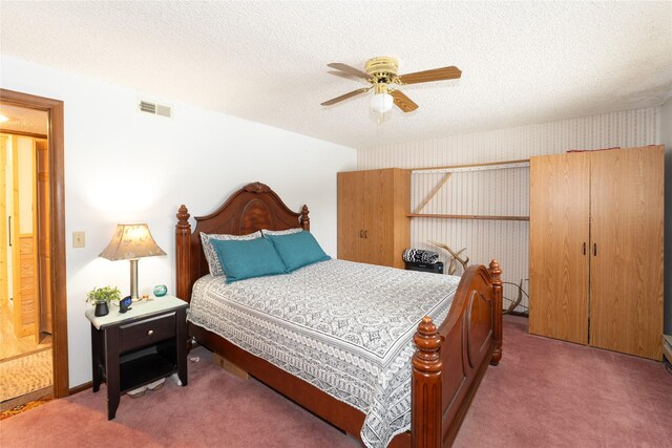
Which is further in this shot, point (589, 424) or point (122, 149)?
point (122, 149)

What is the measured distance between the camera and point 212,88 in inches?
107

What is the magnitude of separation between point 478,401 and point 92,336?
2.89 metres

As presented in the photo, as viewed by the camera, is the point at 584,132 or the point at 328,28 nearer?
the point at 328,28

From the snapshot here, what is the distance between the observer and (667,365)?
2.74 meters

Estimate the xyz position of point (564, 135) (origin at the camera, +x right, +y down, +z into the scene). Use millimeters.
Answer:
(2595, -1002, 3664)

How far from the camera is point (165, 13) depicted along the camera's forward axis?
168 centimetres

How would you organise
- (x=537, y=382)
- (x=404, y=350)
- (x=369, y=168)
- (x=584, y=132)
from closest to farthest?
(x=404, y=350) → (x=537, y=382) → (x=584, y=132) → (x=369, y=168)

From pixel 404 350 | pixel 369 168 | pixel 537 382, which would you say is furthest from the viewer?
pixel 369 168

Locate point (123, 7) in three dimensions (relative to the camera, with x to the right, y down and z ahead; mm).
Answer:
(-1074, -1092, 1629)

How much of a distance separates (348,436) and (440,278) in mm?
1508

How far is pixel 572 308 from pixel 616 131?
1.92 m

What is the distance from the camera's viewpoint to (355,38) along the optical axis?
191 centimetres

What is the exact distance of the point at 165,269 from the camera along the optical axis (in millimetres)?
2967

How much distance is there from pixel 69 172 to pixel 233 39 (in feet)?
5.33

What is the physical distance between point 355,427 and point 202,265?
2.15 meters

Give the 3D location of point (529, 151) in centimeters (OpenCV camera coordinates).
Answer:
(233, -87, 389)

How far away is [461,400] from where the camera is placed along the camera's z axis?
1.90 metres

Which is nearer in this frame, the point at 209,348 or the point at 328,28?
the point at 328,28

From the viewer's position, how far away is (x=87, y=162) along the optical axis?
8.18 feet

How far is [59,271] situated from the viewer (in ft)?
7.77

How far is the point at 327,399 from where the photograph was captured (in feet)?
5.99

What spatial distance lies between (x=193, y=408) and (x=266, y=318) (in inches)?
31.8
